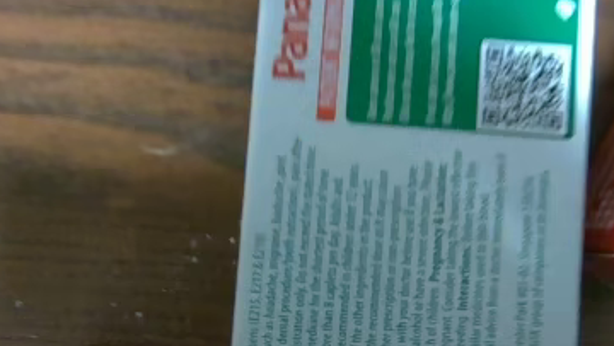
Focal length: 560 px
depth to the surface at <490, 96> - 83 mm.
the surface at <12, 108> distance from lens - 110 mm.
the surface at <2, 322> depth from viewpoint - 105 mm.
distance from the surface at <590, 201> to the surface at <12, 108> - 109 mm.
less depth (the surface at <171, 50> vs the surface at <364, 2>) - The surface at <364, 2>.
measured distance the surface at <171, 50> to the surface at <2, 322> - 63 mm.
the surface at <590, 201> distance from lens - 92 mm.
